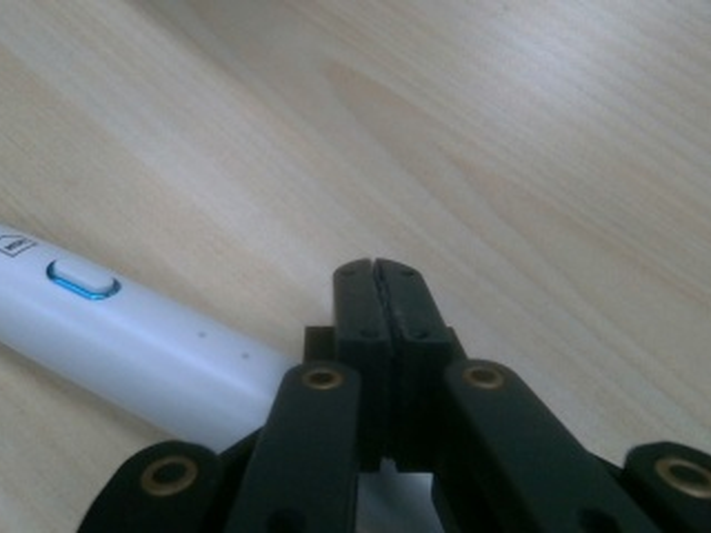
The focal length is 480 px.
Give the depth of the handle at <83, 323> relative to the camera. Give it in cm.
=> 8.4 cm
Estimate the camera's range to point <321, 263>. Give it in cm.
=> 13.2 cm
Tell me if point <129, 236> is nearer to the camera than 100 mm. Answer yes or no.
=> no
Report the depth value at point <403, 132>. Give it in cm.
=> 15.1 cm
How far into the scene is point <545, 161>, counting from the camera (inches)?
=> 6.1 in
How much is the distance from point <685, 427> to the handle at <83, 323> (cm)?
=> 14.5 cm
